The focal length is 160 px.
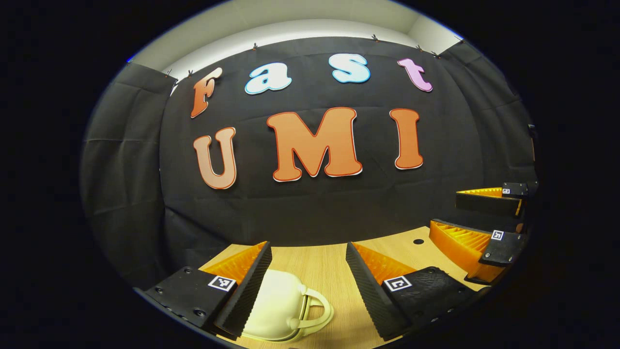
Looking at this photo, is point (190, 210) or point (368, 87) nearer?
point (368, 87)

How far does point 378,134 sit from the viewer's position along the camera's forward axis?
61.7 centimetres

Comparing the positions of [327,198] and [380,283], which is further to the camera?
[327,198]

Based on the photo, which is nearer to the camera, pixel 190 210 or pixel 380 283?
pixel 380 283

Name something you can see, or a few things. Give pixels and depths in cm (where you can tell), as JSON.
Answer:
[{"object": "matching cream handle", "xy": [315, 310]}, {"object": "pale wood-grain table", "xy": [319, 271], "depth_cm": 48.9}]

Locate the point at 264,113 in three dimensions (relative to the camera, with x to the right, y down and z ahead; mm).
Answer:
(-198, -330, 628)

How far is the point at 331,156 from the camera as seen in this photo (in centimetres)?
62.7

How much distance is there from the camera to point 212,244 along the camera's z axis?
0.74 metres

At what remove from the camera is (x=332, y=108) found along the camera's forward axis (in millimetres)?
605

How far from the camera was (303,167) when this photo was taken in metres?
0.64

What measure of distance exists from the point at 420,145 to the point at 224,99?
103.8 centimetres

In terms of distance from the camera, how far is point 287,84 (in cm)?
62.0

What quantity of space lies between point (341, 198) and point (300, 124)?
0.40 m

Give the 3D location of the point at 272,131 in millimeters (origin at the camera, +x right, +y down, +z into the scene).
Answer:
(-157, -225, 633)

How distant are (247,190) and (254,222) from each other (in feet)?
0.62

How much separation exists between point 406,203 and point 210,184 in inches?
38.82

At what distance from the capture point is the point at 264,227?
706 millimetres

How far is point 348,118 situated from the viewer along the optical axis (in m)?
0.61
